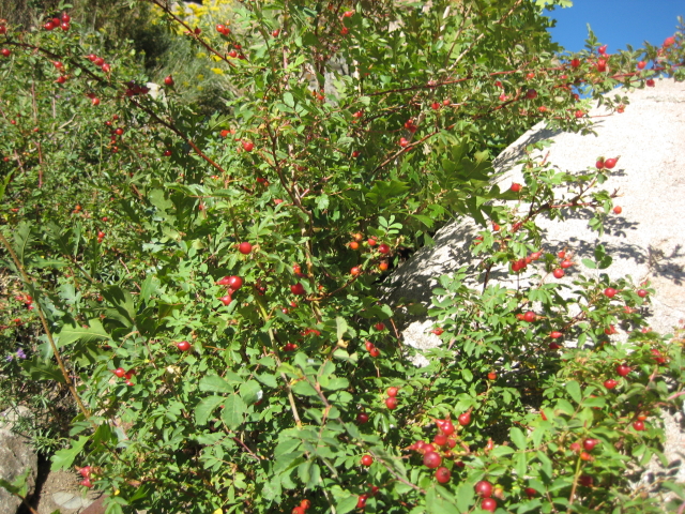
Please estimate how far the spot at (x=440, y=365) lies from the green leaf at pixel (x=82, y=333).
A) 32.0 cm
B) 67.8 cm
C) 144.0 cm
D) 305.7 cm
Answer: B
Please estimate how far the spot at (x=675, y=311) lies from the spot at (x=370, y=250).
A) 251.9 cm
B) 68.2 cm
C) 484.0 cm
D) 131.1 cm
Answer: B
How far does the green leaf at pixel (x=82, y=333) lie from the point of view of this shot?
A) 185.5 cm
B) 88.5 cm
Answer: B
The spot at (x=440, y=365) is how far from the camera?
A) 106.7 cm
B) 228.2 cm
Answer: A
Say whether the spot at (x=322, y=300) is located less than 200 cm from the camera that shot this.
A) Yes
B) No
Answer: A
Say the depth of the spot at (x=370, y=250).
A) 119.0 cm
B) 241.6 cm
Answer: A
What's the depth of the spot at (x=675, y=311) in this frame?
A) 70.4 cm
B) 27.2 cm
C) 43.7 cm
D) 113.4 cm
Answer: D
